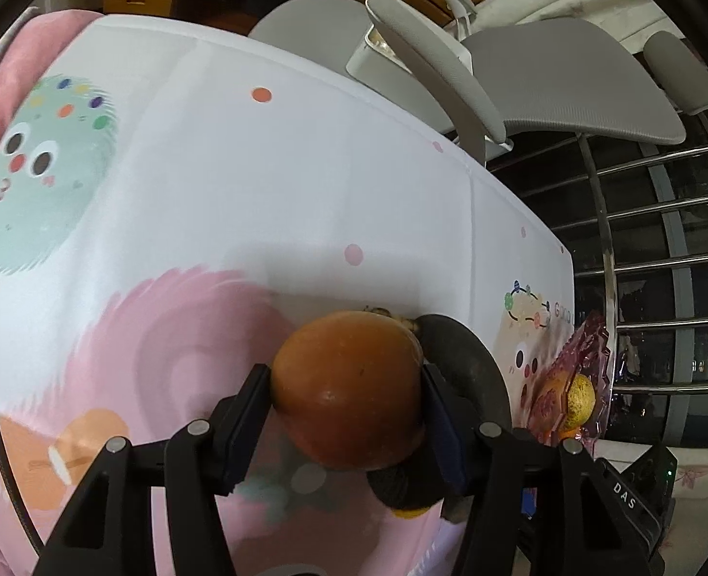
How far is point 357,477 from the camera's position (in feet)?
0.512

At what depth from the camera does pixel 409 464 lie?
4.73 inches

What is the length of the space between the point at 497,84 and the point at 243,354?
0.602m

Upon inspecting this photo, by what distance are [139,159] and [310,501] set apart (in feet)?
0.674

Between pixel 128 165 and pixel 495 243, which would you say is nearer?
pixel 128 165

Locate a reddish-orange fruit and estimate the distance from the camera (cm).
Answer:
(347, 389), 8.8 cm

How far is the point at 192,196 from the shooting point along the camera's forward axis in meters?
0.123

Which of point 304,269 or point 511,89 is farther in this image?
point 511,89

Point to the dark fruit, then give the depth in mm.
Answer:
[468,369], 166 mm

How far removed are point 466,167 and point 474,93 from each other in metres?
0.112

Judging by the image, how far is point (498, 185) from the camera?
27.5 cm

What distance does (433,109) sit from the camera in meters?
0.448

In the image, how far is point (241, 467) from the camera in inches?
2.75

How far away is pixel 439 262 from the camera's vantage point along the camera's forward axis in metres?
0.207

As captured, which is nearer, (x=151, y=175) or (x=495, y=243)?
(x=151, y=175)

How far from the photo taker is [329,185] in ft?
0.540

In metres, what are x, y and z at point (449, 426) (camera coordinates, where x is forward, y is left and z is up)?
(0.078, -0.028, -0.040)

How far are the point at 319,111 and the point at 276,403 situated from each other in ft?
0.551

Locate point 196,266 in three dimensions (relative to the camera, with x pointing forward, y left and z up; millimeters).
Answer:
(123, 72, 10)
